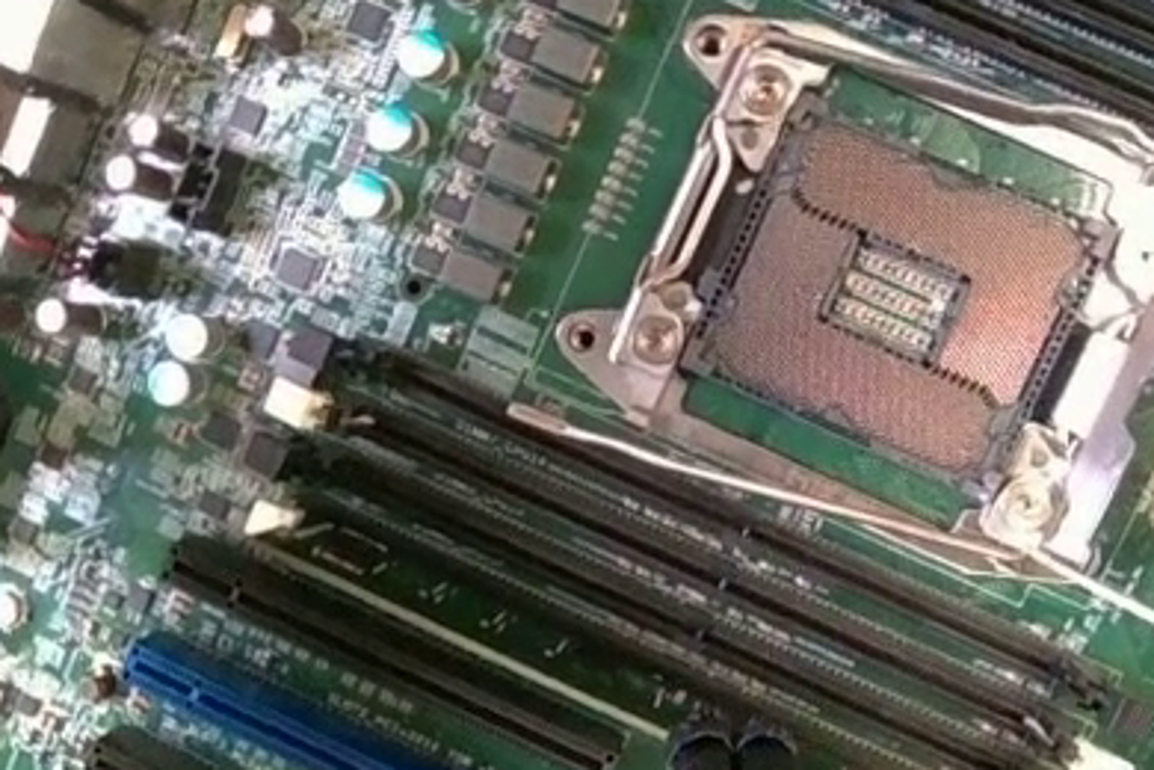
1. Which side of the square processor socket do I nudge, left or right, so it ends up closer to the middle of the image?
right
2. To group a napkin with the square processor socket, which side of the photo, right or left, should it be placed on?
right
